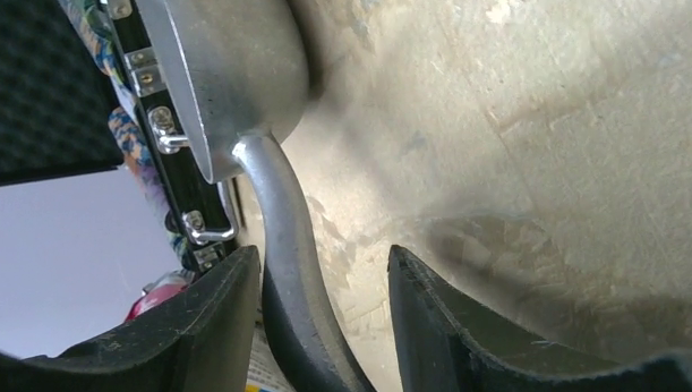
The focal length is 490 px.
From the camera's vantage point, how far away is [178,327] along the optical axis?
84mm

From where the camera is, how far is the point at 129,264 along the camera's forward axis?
83.0cm

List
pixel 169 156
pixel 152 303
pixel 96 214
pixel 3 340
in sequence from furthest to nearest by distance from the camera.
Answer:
pixel 96 214 → pixel 3 340 → pixel 152 303 → pixel 169 156

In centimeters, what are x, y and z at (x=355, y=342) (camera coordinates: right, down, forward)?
(0.4, 7.7, 25.8)

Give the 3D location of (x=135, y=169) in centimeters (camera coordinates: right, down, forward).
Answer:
(-20.2, -2.5, 46.1)

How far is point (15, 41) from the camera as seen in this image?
1.441 feet

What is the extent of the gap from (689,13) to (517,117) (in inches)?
1.43

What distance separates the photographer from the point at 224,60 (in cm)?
14.0

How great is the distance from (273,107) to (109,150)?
46.7 cm

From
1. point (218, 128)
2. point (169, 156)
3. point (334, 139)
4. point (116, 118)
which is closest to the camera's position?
point (218, 128)

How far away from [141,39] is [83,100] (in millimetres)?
284

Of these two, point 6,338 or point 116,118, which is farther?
point 6,338

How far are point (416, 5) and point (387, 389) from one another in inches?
7.50

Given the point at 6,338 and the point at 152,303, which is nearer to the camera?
the point at 152,303

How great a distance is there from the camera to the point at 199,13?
5.41 inches

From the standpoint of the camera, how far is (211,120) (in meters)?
0.144

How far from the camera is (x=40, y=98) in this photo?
1.588 ft

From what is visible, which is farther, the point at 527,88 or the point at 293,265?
the point at 293,265

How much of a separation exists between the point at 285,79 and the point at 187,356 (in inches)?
3.84

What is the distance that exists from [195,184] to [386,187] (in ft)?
0.754

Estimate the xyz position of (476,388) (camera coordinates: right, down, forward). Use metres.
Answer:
(0.017, 0.026, 0.067)

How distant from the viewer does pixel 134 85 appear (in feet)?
0.901

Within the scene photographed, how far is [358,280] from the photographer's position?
0.215 metres
